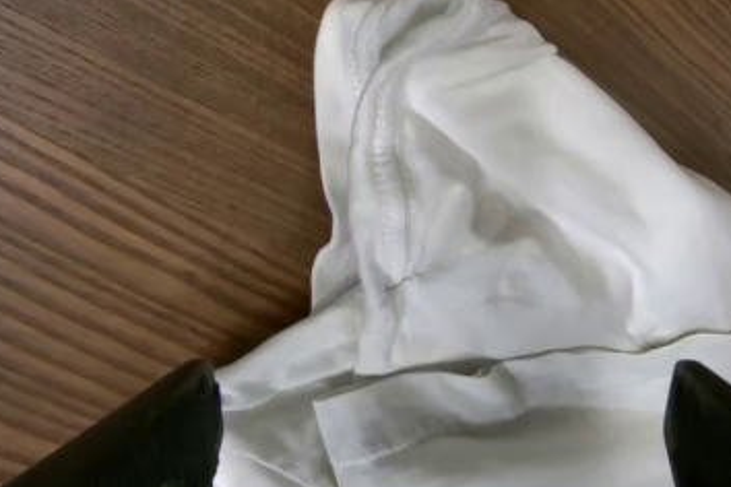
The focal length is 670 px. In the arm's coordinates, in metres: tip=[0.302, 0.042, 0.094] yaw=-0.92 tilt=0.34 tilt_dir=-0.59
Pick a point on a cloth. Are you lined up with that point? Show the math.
Cloth: at (542, 265)
Spot straight below the gripper: (330, 155)
Offset right in the picture ≈ 0.062 m
Offset up in the picture ≈ -0.039 m
Picture right, in the arm's axes = (cos(yaw), sin(yaw)) = (cos(-0.92), sin(-0.92)) = (0.606, -0.796)
Picture up, in the arm's axes = (-sin(yaw), cos(yaw)) = (0.796, 0.606)
Move = offset right * picture right + offset up * picture up = 0.062 * (0.606, -0.796) + (-0.039) * (0.796, 0.606) = (0.007, -0.073) m
Goal = tip + move = (0.302, 0.042) + (0.007, -0.073) = (0.309, -0.031) m
Length of the move = sqrt(0.007^2 + (-0.073)^2) = 0.073 m
Lined up (within 0.02 m)? 0.073 >= 0.02, so no
